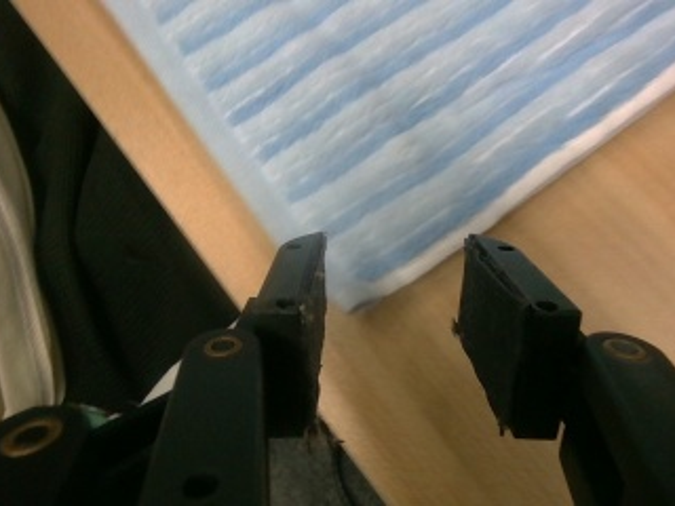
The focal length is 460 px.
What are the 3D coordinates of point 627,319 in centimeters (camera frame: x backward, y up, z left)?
(-15.0, -2.2, -9.7)

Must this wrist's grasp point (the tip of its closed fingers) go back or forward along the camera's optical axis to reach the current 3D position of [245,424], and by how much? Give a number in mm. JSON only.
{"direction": "back", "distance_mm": 55}

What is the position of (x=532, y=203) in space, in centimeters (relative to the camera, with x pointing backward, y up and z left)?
(-16.0, 1.8, -6.9)

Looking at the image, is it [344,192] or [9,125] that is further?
[9,125]

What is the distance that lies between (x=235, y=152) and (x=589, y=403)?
14.5cm

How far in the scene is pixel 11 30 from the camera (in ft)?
0.722

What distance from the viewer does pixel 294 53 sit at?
0.181m

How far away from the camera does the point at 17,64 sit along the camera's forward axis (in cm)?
22.0

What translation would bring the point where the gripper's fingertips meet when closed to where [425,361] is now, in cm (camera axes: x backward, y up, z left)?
(-4.3, -3.0, -1.8)

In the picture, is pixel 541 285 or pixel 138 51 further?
pixel 138 51

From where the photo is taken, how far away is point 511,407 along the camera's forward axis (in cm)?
7.8

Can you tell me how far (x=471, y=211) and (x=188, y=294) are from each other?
126mm

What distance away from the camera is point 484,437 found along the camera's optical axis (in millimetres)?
149

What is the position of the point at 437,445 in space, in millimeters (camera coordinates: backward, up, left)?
(-150, -64, -33)

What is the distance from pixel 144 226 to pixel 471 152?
143 mm

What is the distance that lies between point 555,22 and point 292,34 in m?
0.102

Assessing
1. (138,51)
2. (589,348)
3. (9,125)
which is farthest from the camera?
(9,125)

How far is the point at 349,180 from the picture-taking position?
167mm

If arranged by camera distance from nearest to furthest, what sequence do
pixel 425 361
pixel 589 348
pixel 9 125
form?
1. pixel 589 348
2. pixel 425 361
3. pixel 9 125

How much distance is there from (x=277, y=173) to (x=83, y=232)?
10.4 cm

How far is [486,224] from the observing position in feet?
0.526

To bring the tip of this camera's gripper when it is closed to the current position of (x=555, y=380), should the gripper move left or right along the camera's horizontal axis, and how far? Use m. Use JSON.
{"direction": "right", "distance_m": 0.025}

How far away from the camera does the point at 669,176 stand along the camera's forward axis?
0.158 meters

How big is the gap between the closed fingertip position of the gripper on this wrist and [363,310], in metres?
0.050

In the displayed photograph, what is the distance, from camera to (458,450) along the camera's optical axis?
14.9cm

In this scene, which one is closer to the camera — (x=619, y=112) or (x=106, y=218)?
(x=619, y=112)

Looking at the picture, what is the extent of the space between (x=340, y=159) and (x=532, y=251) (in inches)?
2.98
